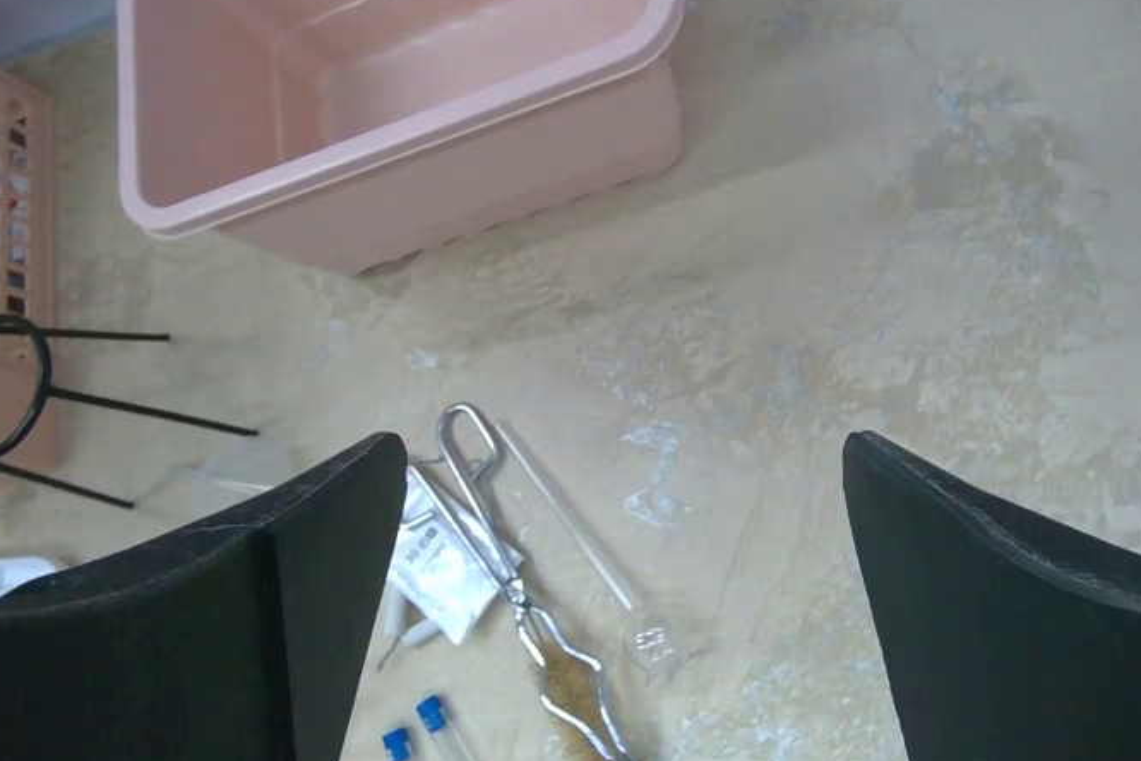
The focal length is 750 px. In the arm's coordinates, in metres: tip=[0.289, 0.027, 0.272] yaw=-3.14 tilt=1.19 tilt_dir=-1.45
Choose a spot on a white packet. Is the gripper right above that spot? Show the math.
White packet: at (442, 580)
Spot straight below the gripper: (764, 528)
Gap right in the picture ≈ -0.180 m
Gap up in the picture ≈ -0.028 m
Picture right, in the arm's axes = (cos(yaw), sin(yaw)) = (cos(-3.14), sin(-3.14)) = (-1.000, -0.002)
Picture up, in the arm's axes = (-sin(yaw), cos(yaw)) = (0.002, -1.000)
Move = gap right × picture right + gap up × picture up = -0.180 × (-1.000, -0.002) + (-0.028) × (0.002, -1.000) = (0.180, 0.028) m
New position = tip + move = (0.289, 0.027) + (0.180, 0.028) = (0.469, 0.055) m
Distance to move = √(0.180² + 0.028²) = 0.182 m
Lined up (within 0.02 m)? 0.182 ≥ 0.02, so no
